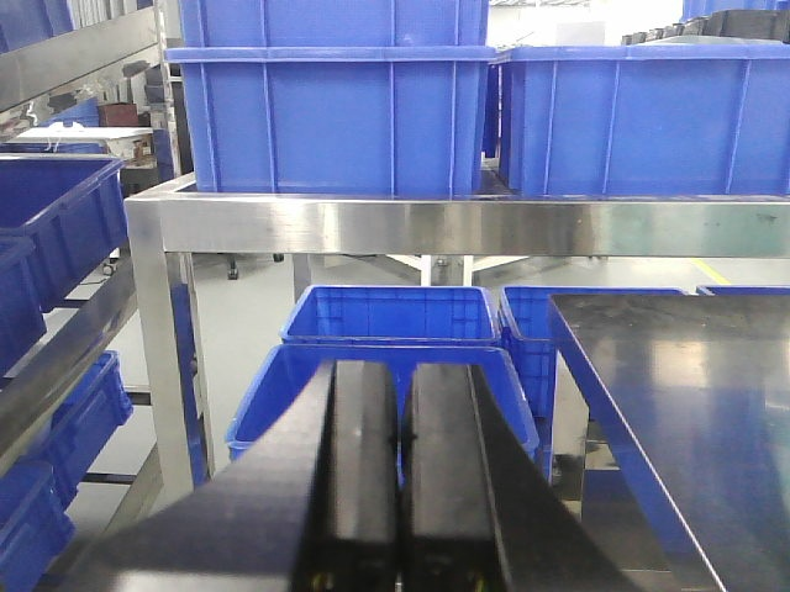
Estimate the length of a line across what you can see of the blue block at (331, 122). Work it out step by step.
Physical span: about 32.5 cm
Endpoints: (189, 122), (482, 122)
Span in the image = 482 - 189 = 293 px
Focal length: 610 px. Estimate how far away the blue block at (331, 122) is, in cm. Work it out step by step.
Distance from the camera = focal length * physical span / span in the image = 610 * 32.5 / 293 = 67.7 cm
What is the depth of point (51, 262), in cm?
106.3
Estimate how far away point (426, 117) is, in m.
0.660
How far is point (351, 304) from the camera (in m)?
1.432
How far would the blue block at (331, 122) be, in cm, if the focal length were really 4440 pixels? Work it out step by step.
Distance from the camera = focal length * physical span / span in the image = 4440 * 32.5 / 293 = 492.5 cm
